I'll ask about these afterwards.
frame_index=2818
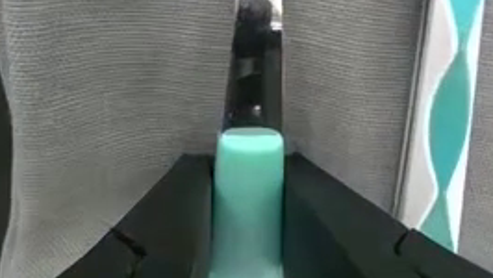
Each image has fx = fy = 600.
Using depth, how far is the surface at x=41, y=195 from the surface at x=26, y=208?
0.004 m
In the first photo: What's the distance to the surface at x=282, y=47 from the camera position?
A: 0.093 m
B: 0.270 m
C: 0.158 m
A
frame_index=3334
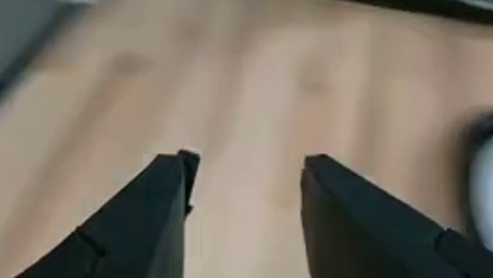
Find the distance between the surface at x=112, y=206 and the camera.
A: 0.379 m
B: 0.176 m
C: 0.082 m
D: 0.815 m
C
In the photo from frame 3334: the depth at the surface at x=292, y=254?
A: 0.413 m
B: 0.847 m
A
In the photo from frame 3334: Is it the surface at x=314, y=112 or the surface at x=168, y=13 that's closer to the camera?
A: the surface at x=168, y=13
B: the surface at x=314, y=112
B
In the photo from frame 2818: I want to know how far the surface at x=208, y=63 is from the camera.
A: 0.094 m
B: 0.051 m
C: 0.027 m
A
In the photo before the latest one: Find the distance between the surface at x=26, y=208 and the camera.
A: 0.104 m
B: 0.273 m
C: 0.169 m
A
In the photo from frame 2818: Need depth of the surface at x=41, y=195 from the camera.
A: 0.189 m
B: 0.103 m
B
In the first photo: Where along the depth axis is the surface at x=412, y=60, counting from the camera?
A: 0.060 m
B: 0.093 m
B
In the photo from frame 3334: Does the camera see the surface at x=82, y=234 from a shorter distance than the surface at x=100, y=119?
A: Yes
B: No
A
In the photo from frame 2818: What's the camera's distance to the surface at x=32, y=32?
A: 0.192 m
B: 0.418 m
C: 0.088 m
C
